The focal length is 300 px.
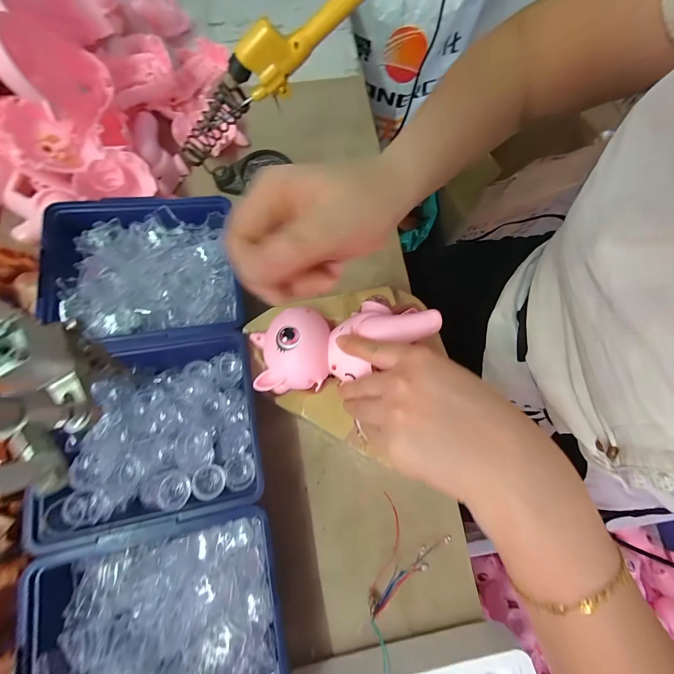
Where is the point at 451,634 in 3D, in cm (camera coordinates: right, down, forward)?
(9.5, 24.7, 24.8)

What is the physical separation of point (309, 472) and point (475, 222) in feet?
2.625

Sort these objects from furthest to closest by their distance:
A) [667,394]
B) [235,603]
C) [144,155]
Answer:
1. [144,155]
2. [235,603]
3. [667,394]

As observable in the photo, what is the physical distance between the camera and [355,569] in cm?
26.7

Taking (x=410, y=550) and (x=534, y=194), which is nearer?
(x=410, y=550)

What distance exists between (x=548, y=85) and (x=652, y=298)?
0.192m

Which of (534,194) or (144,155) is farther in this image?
(534,194)

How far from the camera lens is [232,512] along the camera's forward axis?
230 mm

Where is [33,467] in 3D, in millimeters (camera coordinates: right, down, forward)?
(-97, 42, 96)

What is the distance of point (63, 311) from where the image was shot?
249 mm

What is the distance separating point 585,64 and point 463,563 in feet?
1.412

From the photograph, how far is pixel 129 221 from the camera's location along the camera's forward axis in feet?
0.948

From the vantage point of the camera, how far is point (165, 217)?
297mm

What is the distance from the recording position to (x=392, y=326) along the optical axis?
0.752ft

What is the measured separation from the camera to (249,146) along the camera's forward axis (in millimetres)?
384

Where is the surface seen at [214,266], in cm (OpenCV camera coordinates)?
(-12.5, -7.2, 30.4)

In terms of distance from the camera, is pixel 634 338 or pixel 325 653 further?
pixel 325 653

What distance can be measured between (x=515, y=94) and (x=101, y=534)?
46.4cm

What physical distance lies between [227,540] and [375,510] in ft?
0.427

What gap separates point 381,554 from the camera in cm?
27.0

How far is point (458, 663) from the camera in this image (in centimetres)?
22.2

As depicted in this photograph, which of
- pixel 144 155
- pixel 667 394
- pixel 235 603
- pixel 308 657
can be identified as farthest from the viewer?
pixel 144 155

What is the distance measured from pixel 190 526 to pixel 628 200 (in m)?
0.363
